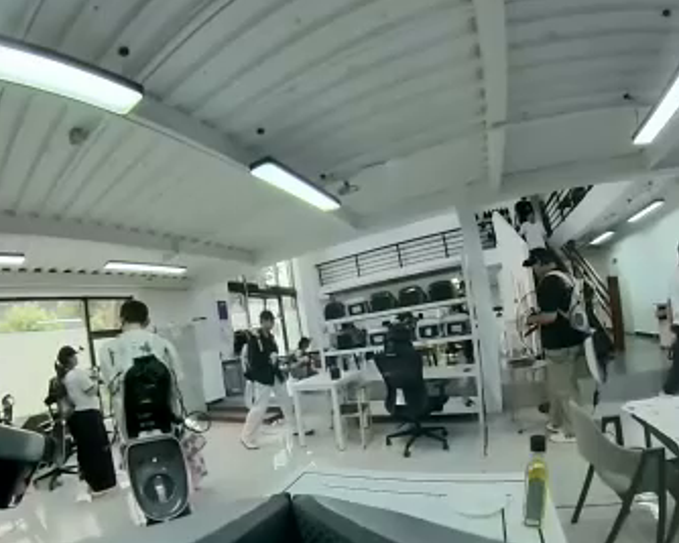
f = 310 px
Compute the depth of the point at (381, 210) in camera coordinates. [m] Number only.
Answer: 4.675
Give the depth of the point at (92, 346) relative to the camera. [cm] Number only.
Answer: 401.3
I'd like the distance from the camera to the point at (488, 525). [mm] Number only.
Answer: 542
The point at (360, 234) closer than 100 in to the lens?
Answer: no
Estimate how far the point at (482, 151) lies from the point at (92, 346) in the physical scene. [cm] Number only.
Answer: 620.5
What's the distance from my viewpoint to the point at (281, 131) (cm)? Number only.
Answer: 254.2
